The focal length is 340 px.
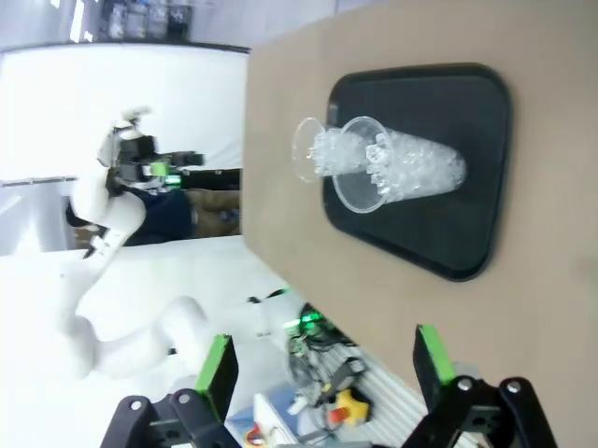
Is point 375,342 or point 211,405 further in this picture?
point 375,342

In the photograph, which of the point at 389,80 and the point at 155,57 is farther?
the point at 155,57

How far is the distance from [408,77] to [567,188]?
0.901 feet

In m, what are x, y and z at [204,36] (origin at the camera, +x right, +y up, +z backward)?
(-1.261, 2.826, -4.186)

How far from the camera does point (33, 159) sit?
1.603 meters

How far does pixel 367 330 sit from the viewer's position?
618 mm

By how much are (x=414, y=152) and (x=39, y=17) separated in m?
4.356

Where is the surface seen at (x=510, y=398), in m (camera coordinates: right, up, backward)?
(0.066, -0.049, -0.080)

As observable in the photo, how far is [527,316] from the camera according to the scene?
31.2 cm

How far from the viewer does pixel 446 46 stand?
0.367 m

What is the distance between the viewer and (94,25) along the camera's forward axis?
10.458 ft

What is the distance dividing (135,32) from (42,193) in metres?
2.586

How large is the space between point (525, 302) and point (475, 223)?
0.379 ft

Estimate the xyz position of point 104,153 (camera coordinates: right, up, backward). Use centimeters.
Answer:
(-35.1, 15.2, -55.7)

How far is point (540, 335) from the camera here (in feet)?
0.965

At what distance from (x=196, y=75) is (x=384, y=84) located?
1918mm

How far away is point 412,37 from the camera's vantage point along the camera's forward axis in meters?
0.416

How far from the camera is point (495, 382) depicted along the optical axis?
1.152 feet

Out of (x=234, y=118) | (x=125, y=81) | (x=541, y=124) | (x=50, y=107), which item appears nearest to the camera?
(x=541, y=124)

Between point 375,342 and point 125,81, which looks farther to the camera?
point 125,81

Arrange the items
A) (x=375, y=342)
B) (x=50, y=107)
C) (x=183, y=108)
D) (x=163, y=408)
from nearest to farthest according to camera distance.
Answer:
(x=163, y=408) < (x=375, y=342) < (x=50, y=107) < (x=183, y=108)

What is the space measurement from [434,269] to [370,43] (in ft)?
1.254

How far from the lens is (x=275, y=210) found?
992 mm
